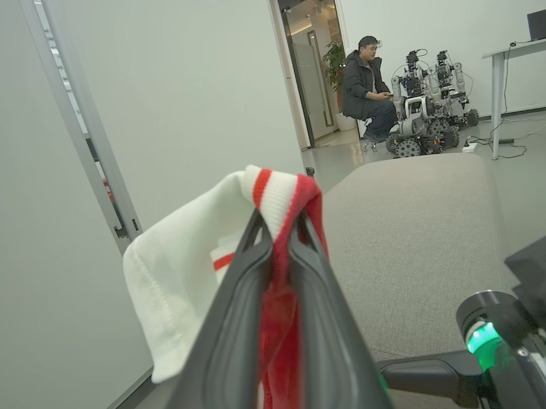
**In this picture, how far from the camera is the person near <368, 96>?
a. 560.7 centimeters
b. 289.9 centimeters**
b.

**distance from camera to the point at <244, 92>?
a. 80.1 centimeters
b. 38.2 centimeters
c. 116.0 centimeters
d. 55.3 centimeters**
c.

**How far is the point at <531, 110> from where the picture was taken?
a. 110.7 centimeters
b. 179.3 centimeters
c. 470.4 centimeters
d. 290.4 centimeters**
d.

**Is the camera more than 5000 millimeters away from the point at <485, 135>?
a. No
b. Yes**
a.

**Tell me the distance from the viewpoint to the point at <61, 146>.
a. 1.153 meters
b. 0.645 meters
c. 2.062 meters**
b.

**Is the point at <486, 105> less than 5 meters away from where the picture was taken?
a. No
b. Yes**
b.

